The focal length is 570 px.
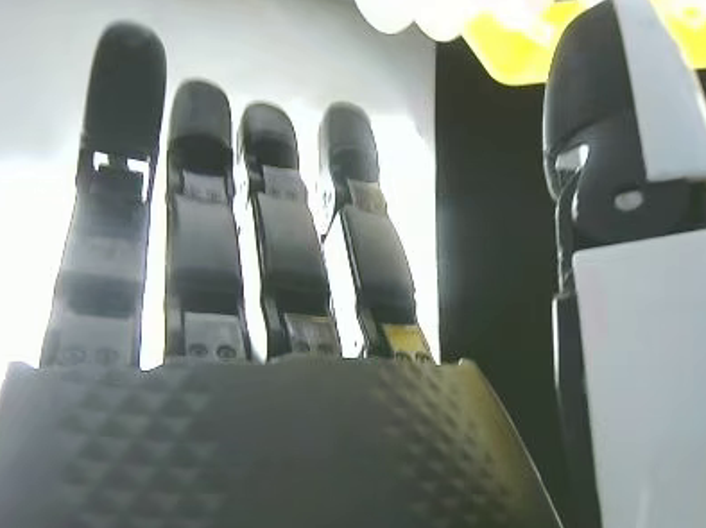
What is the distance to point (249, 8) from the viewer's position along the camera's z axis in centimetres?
45.5

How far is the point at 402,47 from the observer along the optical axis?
0.527m

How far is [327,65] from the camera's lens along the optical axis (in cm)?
48.9

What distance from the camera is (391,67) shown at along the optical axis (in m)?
0.522

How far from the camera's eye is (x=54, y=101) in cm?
38.5
